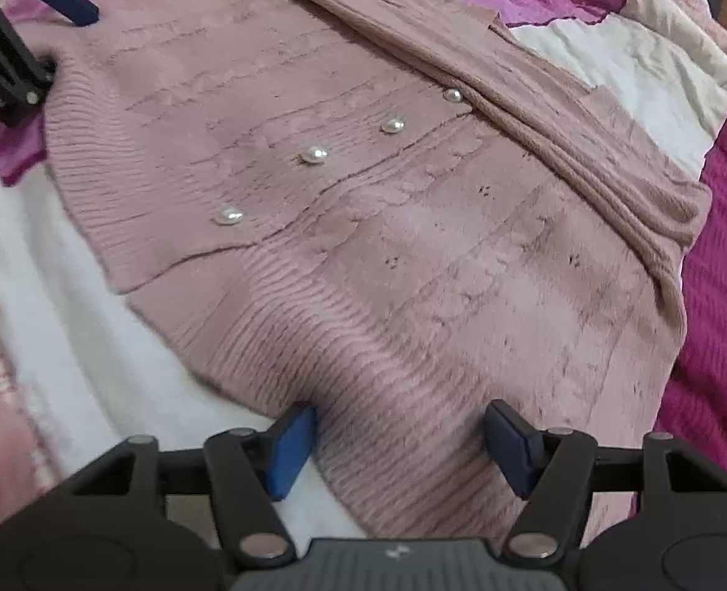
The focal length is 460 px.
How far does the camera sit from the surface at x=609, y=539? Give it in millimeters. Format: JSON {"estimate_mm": 51}
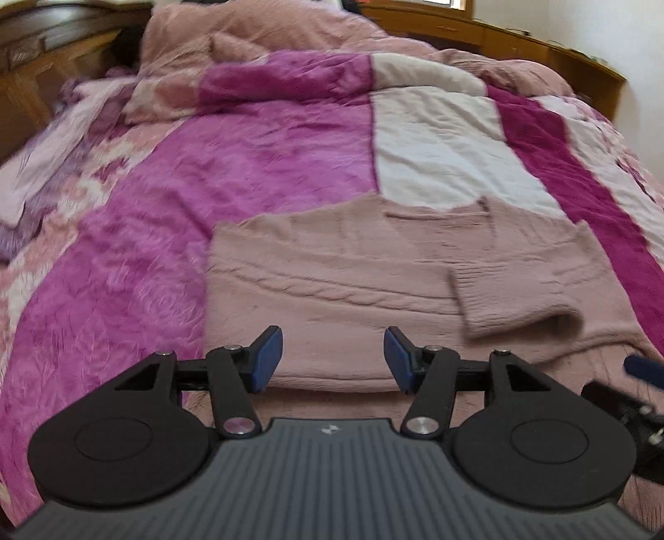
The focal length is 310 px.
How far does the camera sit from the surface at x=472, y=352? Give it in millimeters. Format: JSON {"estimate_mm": 205}
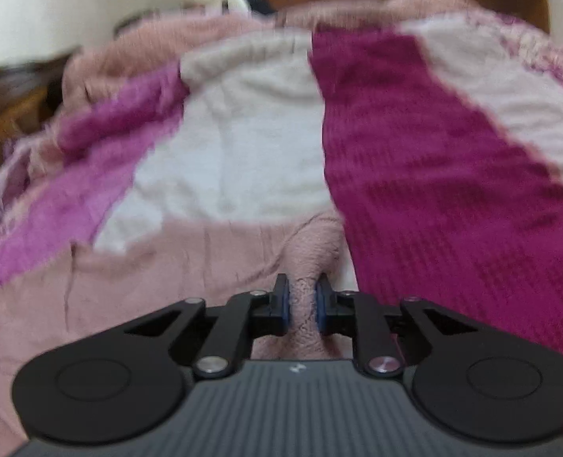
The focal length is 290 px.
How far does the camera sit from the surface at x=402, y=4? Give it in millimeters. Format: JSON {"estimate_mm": 561}
